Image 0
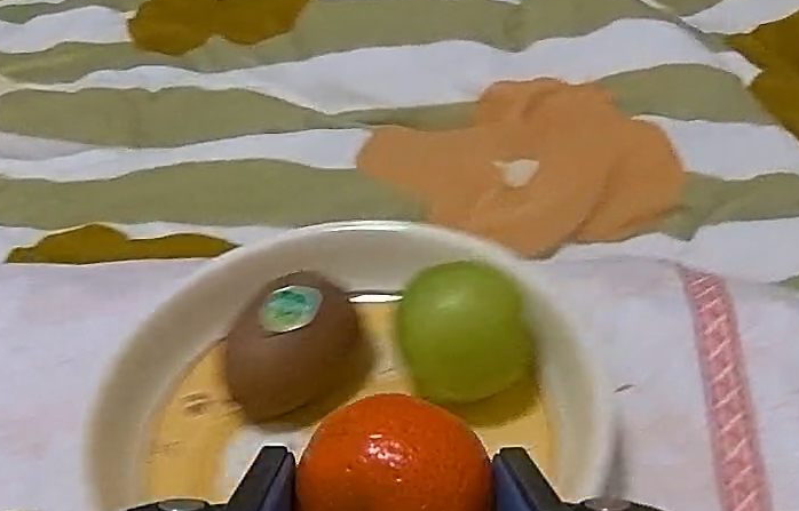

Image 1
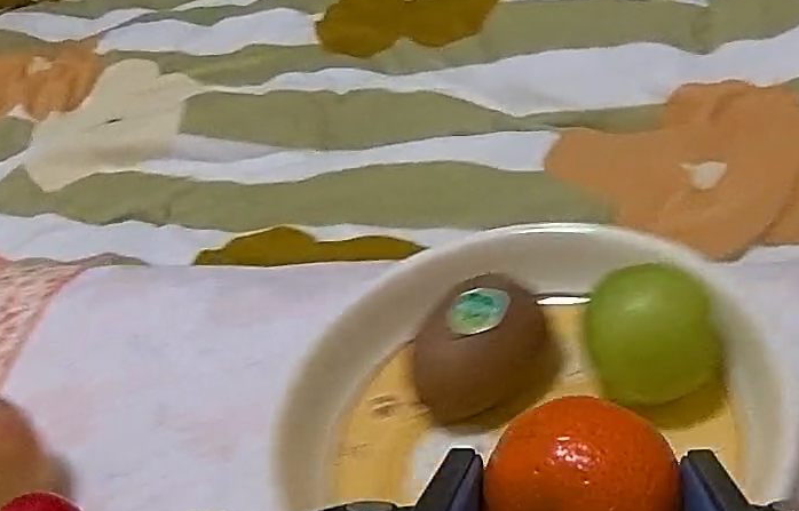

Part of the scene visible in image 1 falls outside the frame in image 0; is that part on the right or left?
Left
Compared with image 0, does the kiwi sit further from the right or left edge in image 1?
Left
